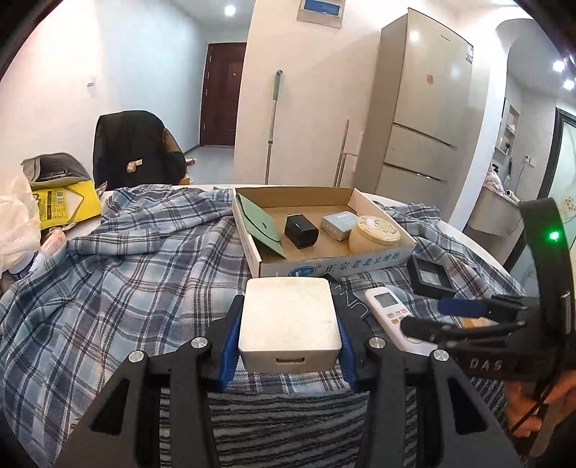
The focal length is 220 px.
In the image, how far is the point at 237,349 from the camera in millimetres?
85

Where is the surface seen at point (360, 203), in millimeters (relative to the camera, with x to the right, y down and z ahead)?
(139, -75, 405)

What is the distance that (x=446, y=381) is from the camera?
0.05 meters

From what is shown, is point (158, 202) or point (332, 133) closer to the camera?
point (158, 202)

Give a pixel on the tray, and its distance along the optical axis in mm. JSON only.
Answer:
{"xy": [324, 268], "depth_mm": 240}

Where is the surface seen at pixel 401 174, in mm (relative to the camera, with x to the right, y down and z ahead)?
(681, -407, 1153)

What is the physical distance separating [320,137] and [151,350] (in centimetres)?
162.4

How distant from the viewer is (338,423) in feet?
0.35

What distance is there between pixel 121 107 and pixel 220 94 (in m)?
2.42

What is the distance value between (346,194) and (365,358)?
1.267ft

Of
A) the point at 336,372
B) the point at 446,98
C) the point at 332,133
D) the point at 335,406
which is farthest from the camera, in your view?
the point at 332,133

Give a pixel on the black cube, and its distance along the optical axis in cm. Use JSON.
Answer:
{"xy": [301, 230], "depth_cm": 28.7}

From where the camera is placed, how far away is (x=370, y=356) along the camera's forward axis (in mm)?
70

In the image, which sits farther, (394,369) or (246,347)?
(246,347)

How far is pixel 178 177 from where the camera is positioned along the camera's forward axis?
4.095 ft

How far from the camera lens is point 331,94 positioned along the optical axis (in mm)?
1291

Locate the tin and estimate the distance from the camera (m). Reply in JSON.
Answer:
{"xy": [374, 234], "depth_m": 0.275}

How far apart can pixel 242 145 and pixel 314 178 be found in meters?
0.60

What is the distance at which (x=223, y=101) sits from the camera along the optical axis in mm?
3359

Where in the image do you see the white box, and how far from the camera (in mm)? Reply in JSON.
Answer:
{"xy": [290, 320], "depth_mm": 95}

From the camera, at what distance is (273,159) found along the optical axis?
5.120 feet
